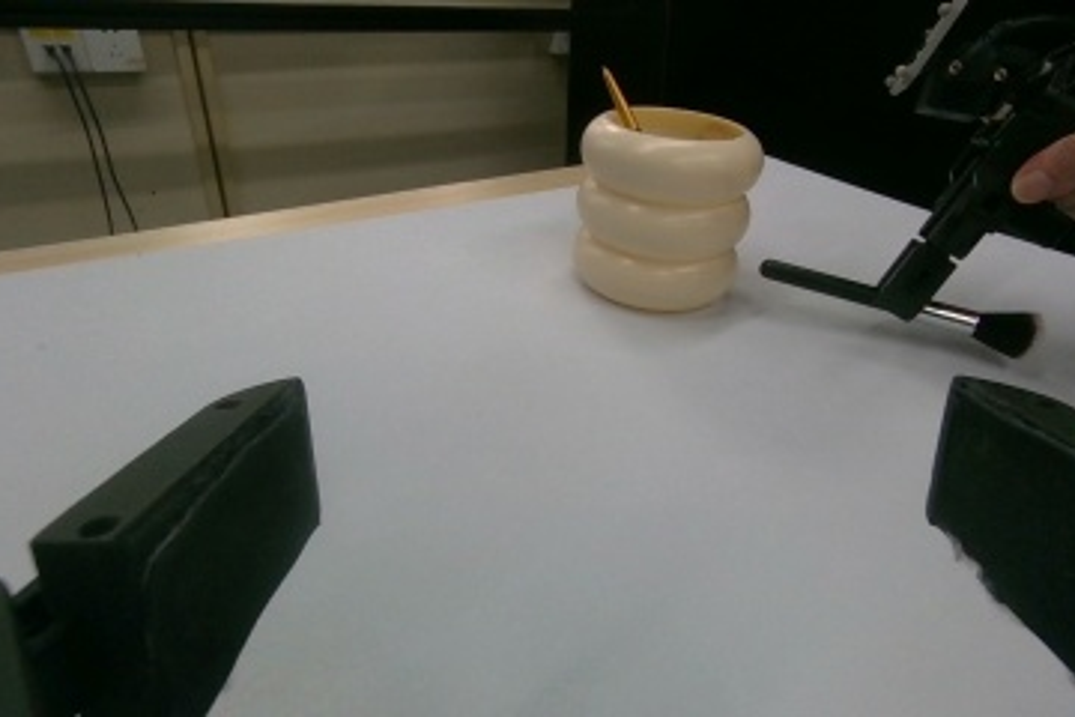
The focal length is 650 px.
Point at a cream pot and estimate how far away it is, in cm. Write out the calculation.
Position in the image: (667, 210)
Edge pixels: (578, 195), (749, 224)
Span in pixels = sqrt((749 - 578)**2 + (224 - 195)**2) = 173 px
Physical span ~ 9.8 cm
Distance from the camera = focal length * physical span / span in pixels = 650 * 9.8 / 173 = 36.8 cm
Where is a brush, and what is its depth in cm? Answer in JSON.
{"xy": [1004, 333], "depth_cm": 34.0}
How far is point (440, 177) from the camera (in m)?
1.725
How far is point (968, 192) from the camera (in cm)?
31.0
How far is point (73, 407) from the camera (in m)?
0.269
